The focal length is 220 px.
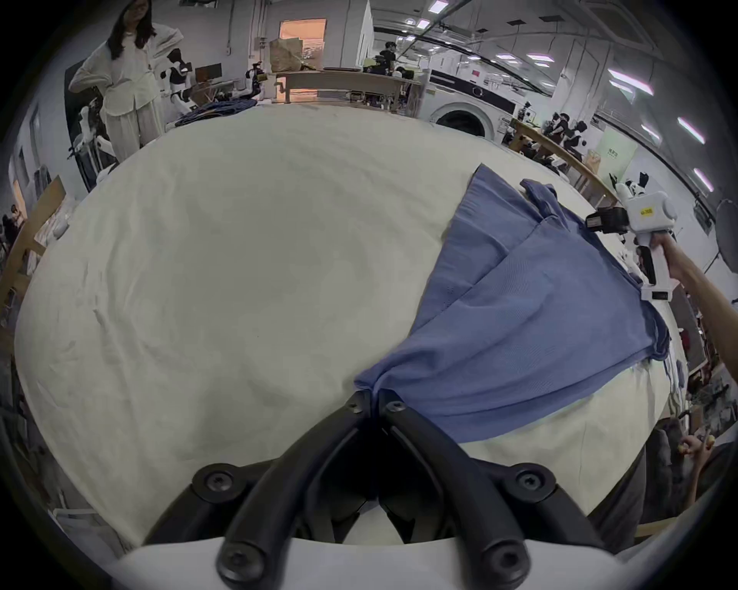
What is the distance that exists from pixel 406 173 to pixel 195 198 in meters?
0.281

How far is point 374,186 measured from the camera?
238 millimetres

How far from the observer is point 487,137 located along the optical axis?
1032mm

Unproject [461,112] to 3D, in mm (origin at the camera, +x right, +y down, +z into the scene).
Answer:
(549, -1092, 930)

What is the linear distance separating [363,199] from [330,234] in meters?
0.067

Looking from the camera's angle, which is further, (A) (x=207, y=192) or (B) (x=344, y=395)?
(A) (x=207, y=192)

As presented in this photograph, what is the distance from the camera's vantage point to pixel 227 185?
0.679 ft

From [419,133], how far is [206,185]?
522 mm

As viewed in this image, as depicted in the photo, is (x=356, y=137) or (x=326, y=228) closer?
(x=326, y=228)

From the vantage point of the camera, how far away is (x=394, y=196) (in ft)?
0.762

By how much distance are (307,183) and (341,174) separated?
4.9 cm

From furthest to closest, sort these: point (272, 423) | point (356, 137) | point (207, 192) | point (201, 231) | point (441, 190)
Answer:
point (356, 137) → point (441, 190) → point (207, 192) → point (201, 231) → point (272, 423)

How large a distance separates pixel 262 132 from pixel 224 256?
36.6 cm

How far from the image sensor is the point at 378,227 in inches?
7.75

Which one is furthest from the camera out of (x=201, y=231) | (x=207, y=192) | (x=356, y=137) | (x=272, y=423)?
(x=356, y=137)

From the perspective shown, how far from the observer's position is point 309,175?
23.3 cm

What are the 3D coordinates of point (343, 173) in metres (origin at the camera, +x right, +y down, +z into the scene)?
(-0.032, -0.155, 0.248)

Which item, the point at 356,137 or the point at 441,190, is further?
the point at 356,137

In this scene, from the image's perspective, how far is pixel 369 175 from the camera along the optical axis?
254 millimetres

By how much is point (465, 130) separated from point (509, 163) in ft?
2.668

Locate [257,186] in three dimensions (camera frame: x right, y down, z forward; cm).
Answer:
(-12.8, -12.5, 20.9)

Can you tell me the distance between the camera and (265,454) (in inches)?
3.59

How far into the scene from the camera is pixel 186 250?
149mm
